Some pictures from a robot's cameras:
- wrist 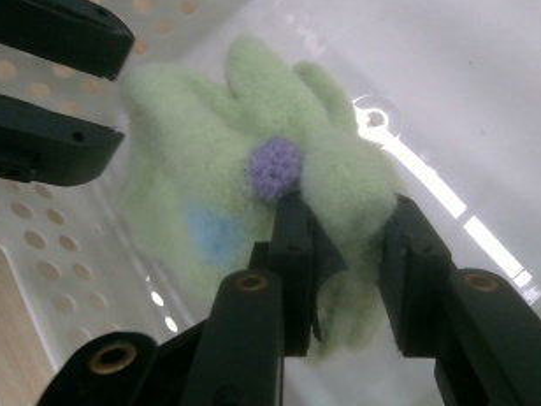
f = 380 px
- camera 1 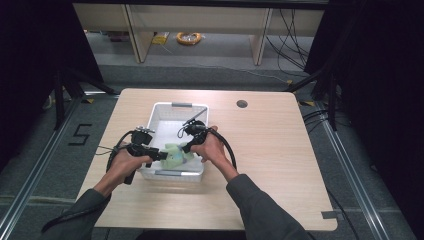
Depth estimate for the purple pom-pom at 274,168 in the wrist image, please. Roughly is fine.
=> Approx. 9 cm.
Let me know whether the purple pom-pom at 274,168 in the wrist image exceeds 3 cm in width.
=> Nope.
